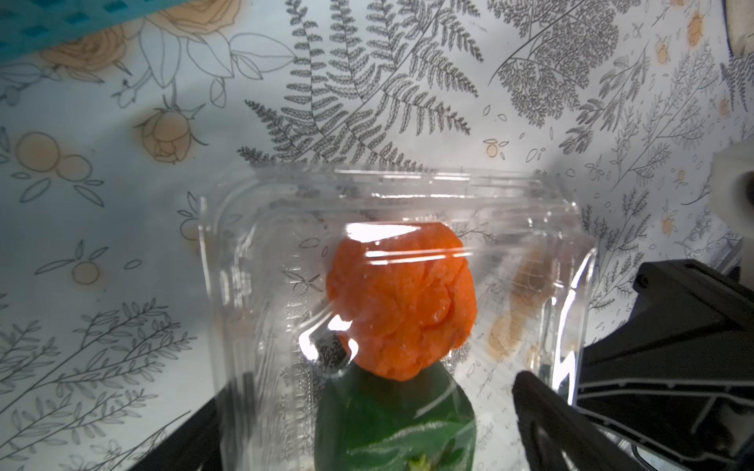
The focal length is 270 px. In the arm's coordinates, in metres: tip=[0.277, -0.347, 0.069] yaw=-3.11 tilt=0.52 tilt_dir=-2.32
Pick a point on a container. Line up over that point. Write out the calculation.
Container: at (320, 197)
Where the gripper would land: (374, 372)
Gap right in the picture ≈ -0.012 m
Gap up in the picture ≈ 0.063 m
Picture right, in the arm's axes = (cos(yaw), sin(yaw)) = (cos(-3.11), sin(-3.11)) = (-1.000, -0.032)
Picture up, in the arm's axes = (-sin(yaw), cos(yaw)) = (0.032, -1.000)
Move = gap right × picture right + gap up × picture up = -0.012 × (-1.000, -0.032) + 0.063 × (0.032, -1.000) = (0.014, -0.063) m
Goal = tip + move = (0.277, -0.347) + (0.014, -0.063) = (0.291, -0.410) m
Distance to move = √(0.014² + (-0.063)²) = 0.065 m
Lined up to begin with (within 0.02 m)? 0.065 ≥ 0.02, so no
